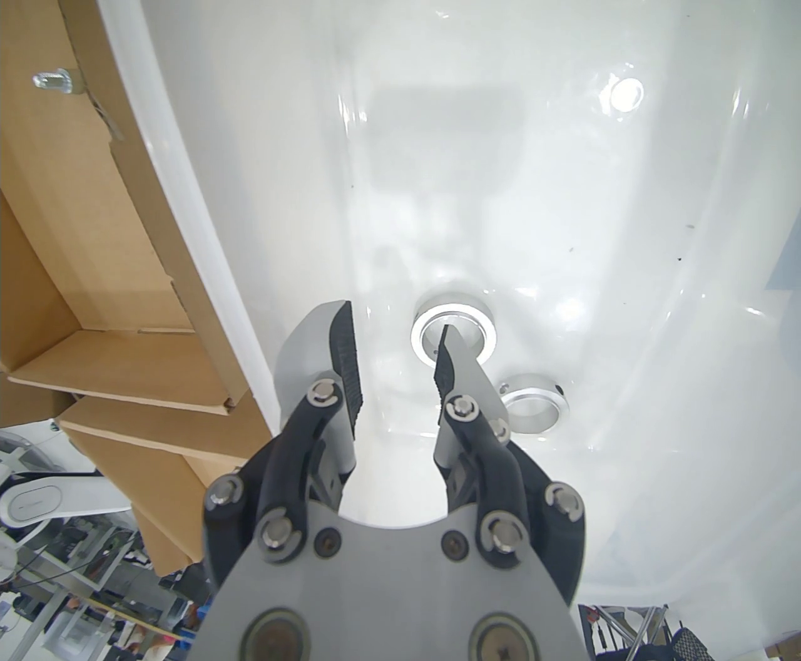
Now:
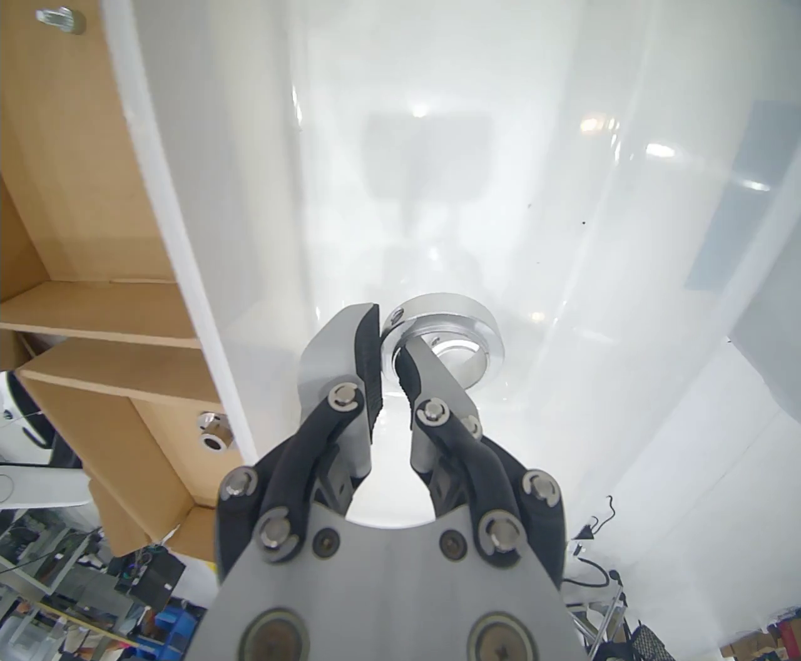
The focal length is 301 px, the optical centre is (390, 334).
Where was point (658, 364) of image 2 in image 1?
[715, 405]
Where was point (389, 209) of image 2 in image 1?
[414, 257]
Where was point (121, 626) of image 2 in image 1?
[166, 620]
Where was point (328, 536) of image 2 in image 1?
on the gripper
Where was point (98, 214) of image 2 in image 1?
[120, 268]
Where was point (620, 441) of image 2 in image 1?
[670, 479]
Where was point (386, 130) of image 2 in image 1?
[408, 177]
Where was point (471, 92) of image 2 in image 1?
[504, 130]
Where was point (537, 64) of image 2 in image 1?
[582, 94]
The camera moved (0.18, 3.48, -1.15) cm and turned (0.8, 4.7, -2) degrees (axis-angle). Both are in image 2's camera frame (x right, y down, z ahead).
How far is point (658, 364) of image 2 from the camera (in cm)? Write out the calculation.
Match in image 1: (715, 405)
Lens distortion: too large to triangulate
Depth by eye ≈ 20.9 cm
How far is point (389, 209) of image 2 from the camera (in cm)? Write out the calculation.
Match in image 1: (414, 257)
Lens distortion: small
Corrected for the turn = (414, 257) rotated by (-0.8, -4.7, 2) degrees = (392, 262)
Disparity in y = 262 − 209 = 53 px
Pixels from centre = 262 − 334 = -72 px
Depth = (focal length × move down − pixels from centre × move ahead) / disparity = (301 × 3.48 − (-72) × (-1.15)) / 53 = (1047.48 − 82.8) / 53 = 964.68 / 53 = 18.2 cm
